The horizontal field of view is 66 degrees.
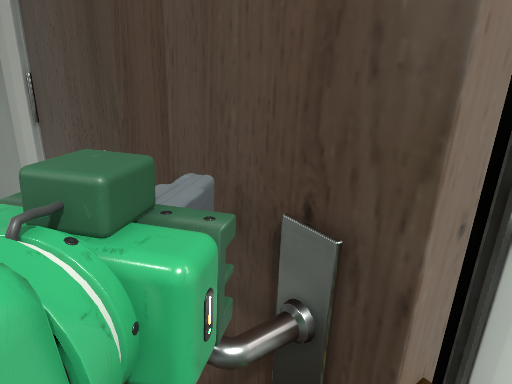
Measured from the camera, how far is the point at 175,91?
0.303 meters

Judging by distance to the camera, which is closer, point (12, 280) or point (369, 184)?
point (12, 280)

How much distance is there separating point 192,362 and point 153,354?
1.2cm

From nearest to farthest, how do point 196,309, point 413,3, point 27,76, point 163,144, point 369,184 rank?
point 196,309, point 413,3, point 369,184, point 163,144, point 27,76

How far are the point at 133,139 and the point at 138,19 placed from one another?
0.371 feet

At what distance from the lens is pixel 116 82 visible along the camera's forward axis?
397 millimetres

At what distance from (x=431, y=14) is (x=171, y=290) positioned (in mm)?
129

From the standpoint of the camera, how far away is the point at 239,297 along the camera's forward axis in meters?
0.289

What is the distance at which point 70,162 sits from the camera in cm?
13.5

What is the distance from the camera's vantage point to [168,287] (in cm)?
11.5

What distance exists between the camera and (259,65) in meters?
0.220

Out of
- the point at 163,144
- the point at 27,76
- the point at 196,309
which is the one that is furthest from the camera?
the point at 27,76

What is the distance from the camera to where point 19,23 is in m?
0.698

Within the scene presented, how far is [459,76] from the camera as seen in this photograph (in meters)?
0.138

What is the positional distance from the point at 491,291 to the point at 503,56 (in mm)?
413

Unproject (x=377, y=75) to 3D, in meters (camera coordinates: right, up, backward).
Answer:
(0.050, 0.048, -0.163)

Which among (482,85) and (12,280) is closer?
(12,280)

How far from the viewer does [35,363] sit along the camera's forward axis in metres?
0.078

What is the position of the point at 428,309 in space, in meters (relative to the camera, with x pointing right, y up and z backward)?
(0.079, -0.054, -0.182)

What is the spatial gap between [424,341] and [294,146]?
0.378ft

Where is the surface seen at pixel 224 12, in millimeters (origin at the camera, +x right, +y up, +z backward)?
(-19, 106, -235)

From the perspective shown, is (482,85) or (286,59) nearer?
(482,85)

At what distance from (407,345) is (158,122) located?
0.834ft
